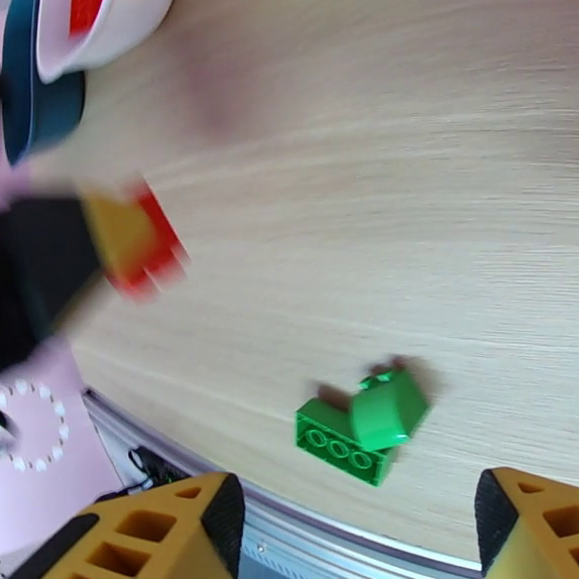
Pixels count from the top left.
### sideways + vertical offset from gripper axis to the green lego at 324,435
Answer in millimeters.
left: 21; down: 113

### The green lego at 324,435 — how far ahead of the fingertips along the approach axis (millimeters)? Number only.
122

